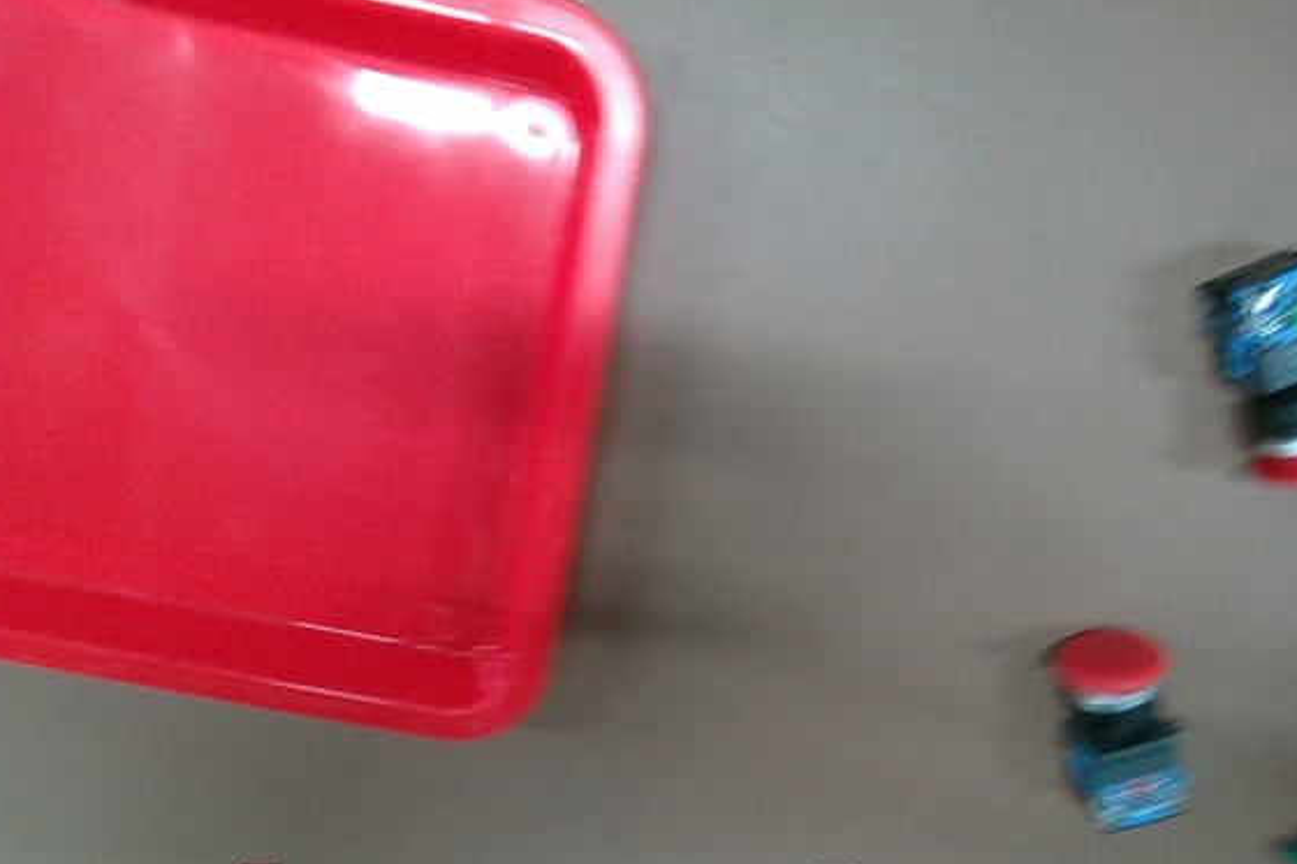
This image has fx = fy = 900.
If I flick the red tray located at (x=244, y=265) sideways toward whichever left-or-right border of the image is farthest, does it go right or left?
Right
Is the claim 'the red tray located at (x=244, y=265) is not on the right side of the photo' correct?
Yes
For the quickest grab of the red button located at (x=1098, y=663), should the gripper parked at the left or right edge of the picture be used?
Right
